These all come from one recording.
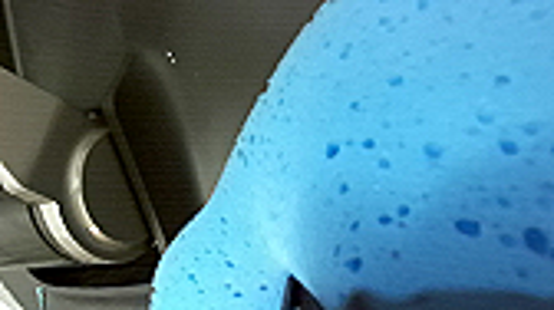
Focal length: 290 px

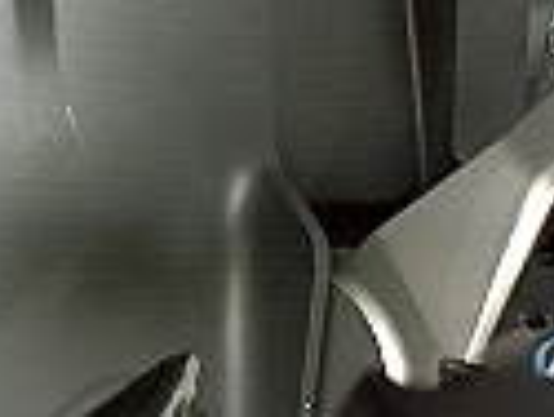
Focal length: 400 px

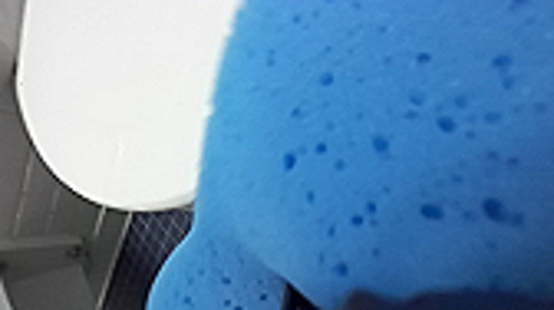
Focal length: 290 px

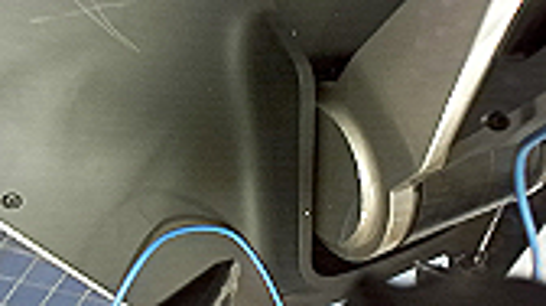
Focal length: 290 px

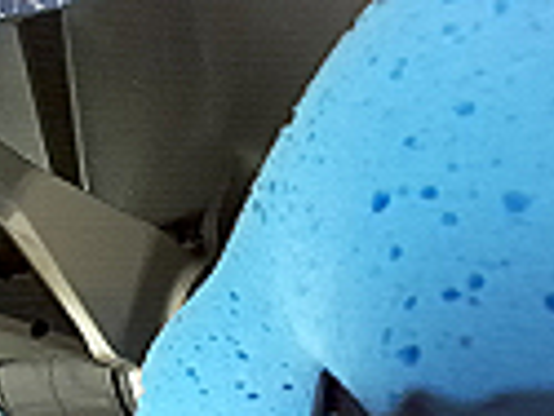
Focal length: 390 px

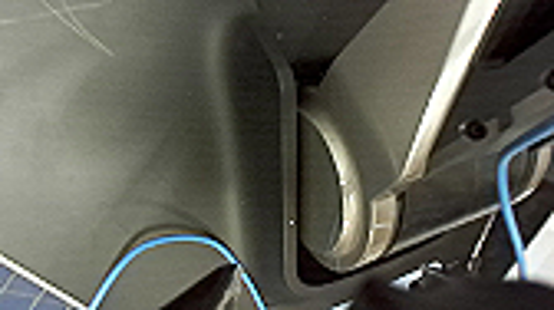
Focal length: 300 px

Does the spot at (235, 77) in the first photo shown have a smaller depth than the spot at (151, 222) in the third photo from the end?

nope

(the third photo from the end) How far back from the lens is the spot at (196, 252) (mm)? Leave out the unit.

216

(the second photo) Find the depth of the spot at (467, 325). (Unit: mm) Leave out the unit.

189

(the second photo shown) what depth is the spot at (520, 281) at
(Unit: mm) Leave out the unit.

183

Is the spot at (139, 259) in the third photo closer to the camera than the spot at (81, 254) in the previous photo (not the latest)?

nope

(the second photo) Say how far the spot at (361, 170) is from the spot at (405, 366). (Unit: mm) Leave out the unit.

177

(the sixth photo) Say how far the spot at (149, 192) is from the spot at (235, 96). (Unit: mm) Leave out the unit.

85

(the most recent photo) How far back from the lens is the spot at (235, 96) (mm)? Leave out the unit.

198

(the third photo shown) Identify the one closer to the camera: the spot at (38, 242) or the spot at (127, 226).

spot at (38, 242)

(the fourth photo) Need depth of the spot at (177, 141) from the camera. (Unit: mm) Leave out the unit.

195

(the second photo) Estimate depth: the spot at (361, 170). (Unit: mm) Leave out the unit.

340

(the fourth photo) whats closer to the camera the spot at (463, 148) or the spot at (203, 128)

spot at (463, 148)

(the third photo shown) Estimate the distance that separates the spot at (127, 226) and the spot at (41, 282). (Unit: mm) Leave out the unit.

295

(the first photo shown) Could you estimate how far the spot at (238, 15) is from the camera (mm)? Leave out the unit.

226

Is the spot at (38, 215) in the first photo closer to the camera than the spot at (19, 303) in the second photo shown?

nope

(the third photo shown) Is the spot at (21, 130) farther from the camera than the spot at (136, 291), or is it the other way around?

spot at (136, 291)

